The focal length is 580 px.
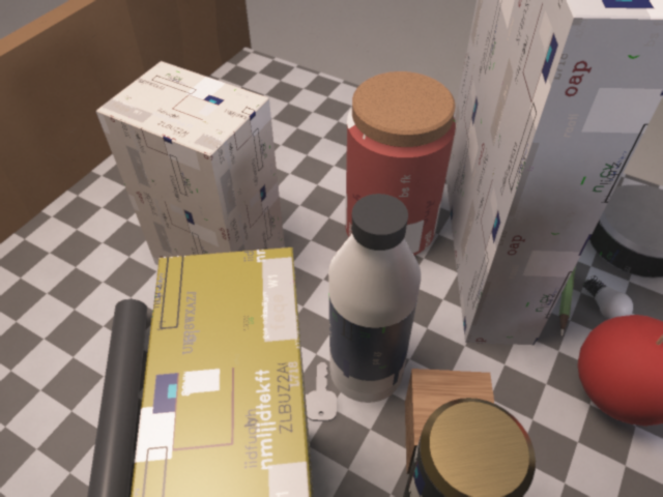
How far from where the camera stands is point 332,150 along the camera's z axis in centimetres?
60.2

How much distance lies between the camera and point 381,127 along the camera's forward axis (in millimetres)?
403

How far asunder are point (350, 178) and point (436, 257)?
4.38 inches

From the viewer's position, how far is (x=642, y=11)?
0.25 metres

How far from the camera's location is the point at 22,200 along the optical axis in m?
0.52

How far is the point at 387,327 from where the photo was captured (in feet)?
1.14

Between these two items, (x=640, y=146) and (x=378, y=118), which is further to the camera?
(x=640, y=146)

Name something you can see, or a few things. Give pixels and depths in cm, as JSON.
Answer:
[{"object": "bottle", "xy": [372, 300], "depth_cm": 32.8}, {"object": "jar", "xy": [401, 147], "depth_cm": 41.1}, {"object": "bulb", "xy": [608, 298], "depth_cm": 45.6}, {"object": "box", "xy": [196, 163], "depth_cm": 36.5}]

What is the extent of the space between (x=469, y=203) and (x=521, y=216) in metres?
0.11

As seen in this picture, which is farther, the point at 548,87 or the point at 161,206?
the point at 161,206

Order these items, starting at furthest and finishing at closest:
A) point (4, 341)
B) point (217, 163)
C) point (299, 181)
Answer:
point (299, 181) > point (4, 341) > point (217, 163)

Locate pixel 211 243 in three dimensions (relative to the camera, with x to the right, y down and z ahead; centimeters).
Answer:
(-8.9, -0.3, 42.9)

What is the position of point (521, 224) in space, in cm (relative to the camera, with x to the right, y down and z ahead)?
(11.4, -1.5, 34.7)

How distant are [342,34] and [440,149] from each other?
67.02 inches

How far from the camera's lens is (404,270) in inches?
12.86

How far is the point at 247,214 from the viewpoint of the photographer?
42.3 cm

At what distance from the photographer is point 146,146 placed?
0.38 meters

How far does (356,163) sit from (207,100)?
11.9 cm
